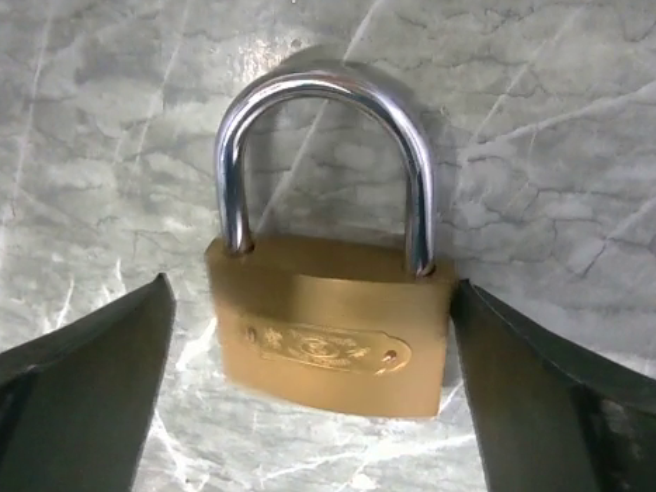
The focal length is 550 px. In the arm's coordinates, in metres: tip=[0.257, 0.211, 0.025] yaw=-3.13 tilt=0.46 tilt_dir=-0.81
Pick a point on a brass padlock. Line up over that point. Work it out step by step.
Brass padlock: at (332, 325)
Where the gripper would land: (312, 293)
Error right in the image ≈ 0.009 m
Error up in the image ≈ -0.001 m
Image right, in the arm's axes = (cos(yaw), sin(yaw)) = (cos(-3.13), sin(-3.13)) = (-1.000, -0.012)
Image up, in the arm's axes = (-sin(yaw), cos(yaw)) = (0.012, -1.000)
Move = error right × image right + error up × image up = 0.009 × (-1.000, -0.012) + (-0.001) × (0.012, -1.000) = (-0.009, 0.001) m
New position = tip + move = (0.257, 0.211) + (-0.009, 0.001) = (0.248, 0.212) m
Distance to move = √((-0.009)² + 0.001²) = 0.009 m
Lined up already (within 0.02 m)? 0.009 < 0.02, so yes
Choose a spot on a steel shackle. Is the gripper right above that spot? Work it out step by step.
Steel shackle: at (336, 80)
Where the gripper would land: (312, 293)
Error right in the image ≈ 0.005 m
Error up in the image ≈ 0.056 m
Image right, in the arm's axes = (cos(yaw), sin(yaw)) = (cos(-3.13), sin(-3.13)) = (-1.000, -0.012)
Image up, in the arm's axes = (-sin(yaw), cos(yaw)) = (0.012, -1.000)
Move = error right × image right + error up × image up = 0.005 × (-1.000, -0.012) + 0.056 × (0.012, -1.000) = (-0.004, -0.056) m
New position = tip + move = (0.257, 0.211) + (-0.004, -0.056) = (0.253, 0.155) m
Distance to move = √((-0.004)² + (-0.056)²) = 0.056 m
Lined up (within 0.02 m)? 0.056 ≥ 0.02, so no
